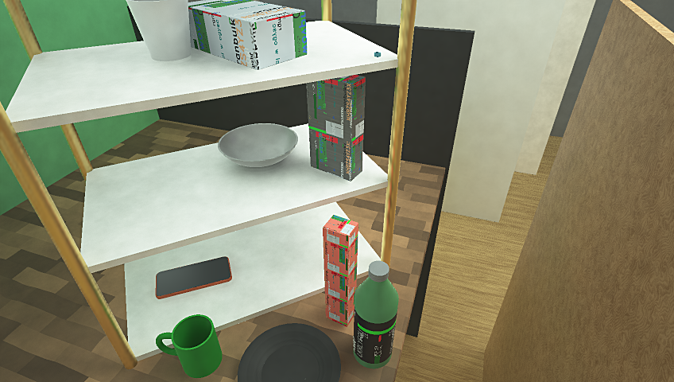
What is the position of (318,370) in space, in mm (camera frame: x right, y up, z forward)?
(-31, -301, 663)

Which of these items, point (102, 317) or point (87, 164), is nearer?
point (102, 317)

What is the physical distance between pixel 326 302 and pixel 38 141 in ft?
3.038

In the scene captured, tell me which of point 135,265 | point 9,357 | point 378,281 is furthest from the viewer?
point 135,265

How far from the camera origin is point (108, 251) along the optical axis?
1.882ft

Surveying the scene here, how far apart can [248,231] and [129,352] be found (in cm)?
35.9

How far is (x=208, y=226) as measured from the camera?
61.7cm

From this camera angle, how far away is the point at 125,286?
80.4 centimetres

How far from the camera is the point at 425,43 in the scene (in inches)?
39.75

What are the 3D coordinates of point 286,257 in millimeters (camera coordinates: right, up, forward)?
(-111, -146, 867)

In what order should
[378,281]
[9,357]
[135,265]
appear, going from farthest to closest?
[135,265], [9,357], [378,281]

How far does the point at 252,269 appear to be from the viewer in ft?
2.753

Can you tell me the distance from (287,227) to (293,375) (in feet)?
1.212

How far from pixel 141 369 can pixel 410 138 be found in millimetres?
876

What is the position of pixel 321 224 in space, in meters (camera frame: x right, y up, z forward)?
(-0.038, -0.080, 0.959)

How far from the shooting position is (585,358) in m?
0.626

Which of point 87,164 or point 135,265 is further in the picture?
point 135,265

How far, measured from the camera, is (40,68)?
563mm

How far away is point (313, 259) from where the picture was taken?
2.831 feet

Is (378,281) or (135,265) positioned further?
(135,265)

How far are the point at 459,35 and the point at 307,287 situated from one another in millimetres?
705

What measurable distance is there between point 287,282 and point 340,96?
39.6 centimetres

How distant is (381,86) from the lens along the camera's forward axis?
3.653 feet
